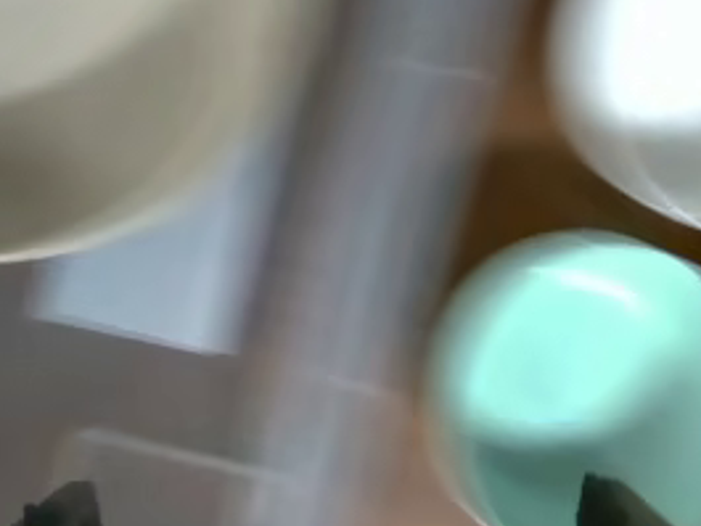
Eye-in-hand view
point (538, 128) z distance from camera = 348 mm
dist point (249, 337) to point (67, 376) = 73 mm
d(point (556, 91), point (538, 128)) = 17 mm
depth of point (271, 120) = 335 mm
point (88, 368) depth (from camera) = 335 mm
